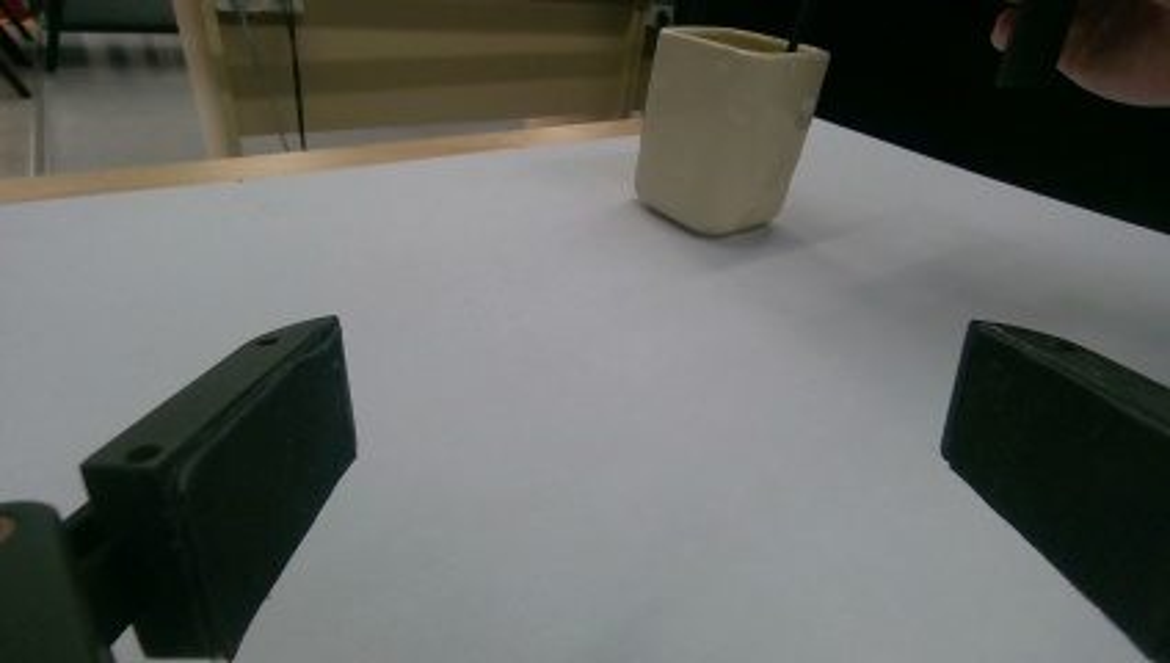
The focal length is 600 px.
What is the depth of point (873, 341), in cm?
29.9
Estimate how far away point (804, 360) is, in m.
0.279
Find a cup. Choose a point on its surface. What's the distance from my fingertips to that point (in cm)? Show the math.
Where the fingertips would meet: pixel (638, 342), depth ≈ 11.2 cm
Cup: pixel (724, 131), depth ≈ 33.4 cm
Ahead = object depth - fingertip depth = 33.4 - 11.2 = 22.2 cm
Right of the fingertips ≈ 6.8 cm
Down from the fingertips ≈ -11.4 cm
Total distance = √(ahead² + right² + down²) = √(22.2² + 6.8² + (-11.4)²) = 25.9 cm
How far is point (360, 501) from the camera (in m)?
0.186
